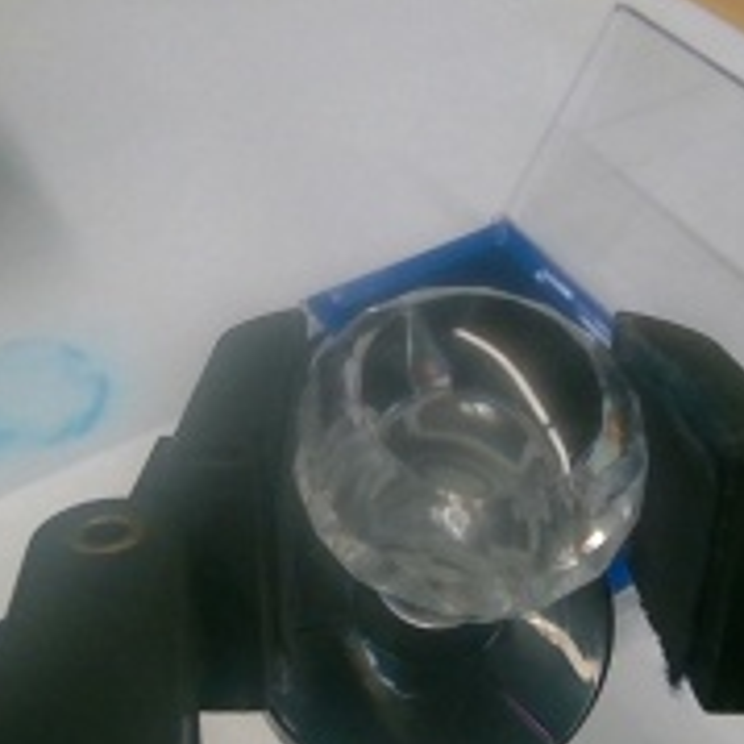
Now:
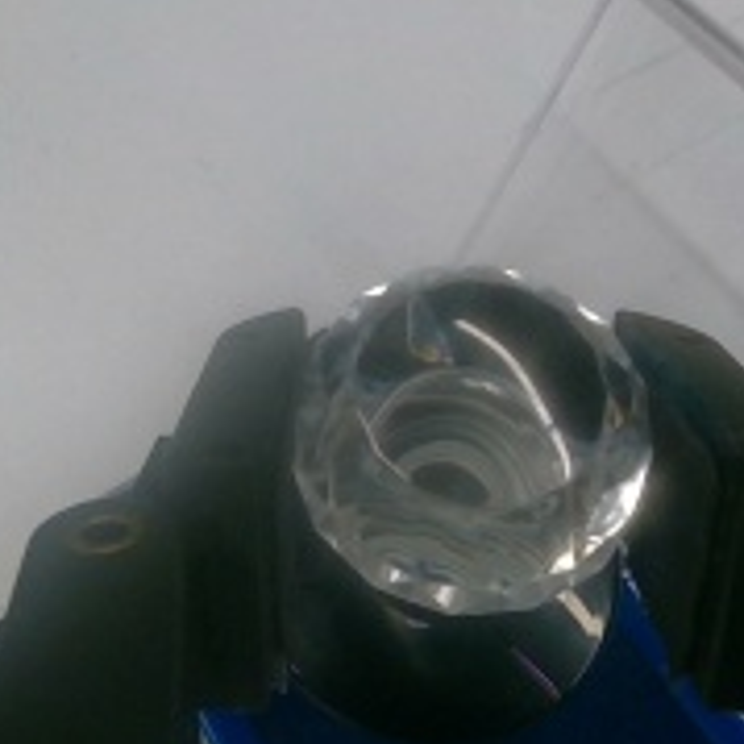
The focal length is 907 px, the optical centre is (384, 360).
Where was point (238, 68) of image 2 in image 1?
[369, 104]
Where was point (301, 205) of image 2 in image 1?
[415, 176]
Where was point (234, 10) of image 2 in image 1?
[364, 73]
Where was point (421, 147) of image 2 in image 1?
[489, 150]
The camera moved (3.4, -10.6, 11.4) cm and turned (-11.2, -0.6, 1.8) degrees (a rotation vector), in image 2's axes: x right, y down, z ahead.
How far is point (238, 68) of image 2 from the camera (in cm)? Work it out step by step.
Match in image 1: (369, 104)
Lens distortion: small
Without the rotation = (369, 104) rotated by (11.2, 0.6, -1.8) degrees = (366, -101)
Disparity in y = -101 - 68 = -169 px
Pixels from centre = -101 - 360 = -461 px
Depth = (focal length * move down - pixels from centre * move ahead) / disparity = (907 * (-10.6) - (-461) * 11.4) / (-169) = (-9614.2 - (-5255.4)) / (-169) = -4358.8 / (-169) = 25.8 cm
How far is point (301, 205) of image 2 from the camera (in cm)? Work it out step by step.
Match in image 1: (415, 176)
Lens distortion: small
Without the rotation = (415, 176) rotated by (11.2, 0.6, -1.8) degrees = (418, -20)
Disparity in y = -20 - 205 = -225 px
Pixels from centre = -20 - 360 = -380 px
Depth = (focal length * move down - pixels from centre * move ahead) / disparity = (907 * (-10.6) - (-380) * 11.4) / (-225) = (-9614.2 - (-4332)) / (-225) = -5282.2 / (-225) = 23.5 cm
